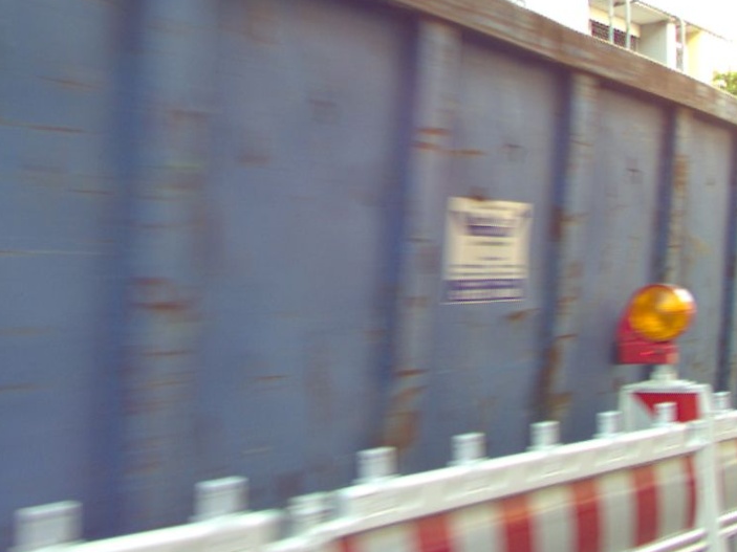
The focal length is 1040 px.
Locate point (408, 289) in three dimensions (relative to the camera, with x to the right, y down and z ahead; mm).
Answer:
(92, 36, 2858)

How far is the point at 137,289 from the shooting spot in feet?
6.23

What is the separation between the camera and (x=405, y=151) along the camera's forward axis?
9.38 ft

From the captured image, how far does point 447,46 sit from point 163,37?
1.23 metres

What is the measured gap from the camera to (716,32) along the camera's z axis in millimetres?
27193

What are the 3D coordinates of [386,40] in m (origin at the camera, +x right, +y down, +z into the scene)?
(0.03, -0.57, 2.69)

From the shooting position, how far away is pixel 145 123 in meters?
1.85

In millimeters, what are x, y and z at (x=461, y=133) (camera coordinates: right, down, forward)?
(247, -389, 3085)

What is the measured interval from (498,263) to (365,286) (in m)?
0.70

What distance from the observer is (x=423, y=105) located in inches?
112

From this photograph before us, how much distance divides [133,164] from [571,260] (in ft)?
7.04

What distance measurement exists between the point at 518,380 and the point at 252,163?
154 centimetres

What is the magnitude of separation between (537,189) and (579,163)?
0.25 metres

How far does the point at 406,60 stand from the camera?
9.24 feet

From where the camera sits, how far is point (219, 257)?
7.38 ft

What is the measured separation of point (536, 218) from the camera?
3.55 m

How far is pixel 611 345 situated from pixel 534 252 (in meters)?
0.75

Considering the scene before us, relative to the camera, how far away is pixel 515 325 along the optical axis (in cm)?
348
